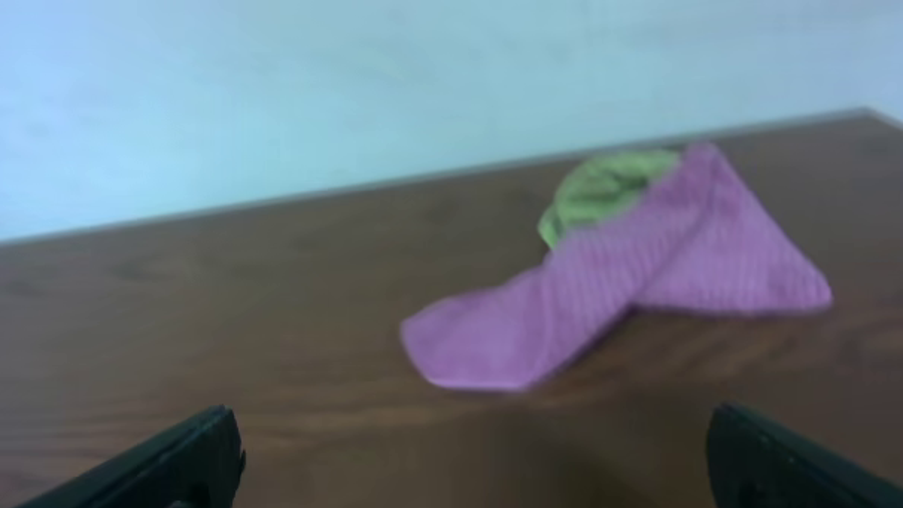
- State whether the purple cloth @ 695,254 appears to the right or left of the fingertips in the image.
[A] right
[B] left
- [A]
- Please state how far the green cloth @ 605,185 has to travel left/right, up/down and forward/back, in directions relative to the camera, to get to the purple cloth @ 695,254.
[A] 54 mm left / 57 mm down / 42 mm back
[B] 54 mm right / 57 mm down / 42 mm back
[C] 54 mm right / 57 mm up / 42 mm back
[D] 54 mm left / 57 mm up / 42 mm back
- [B]
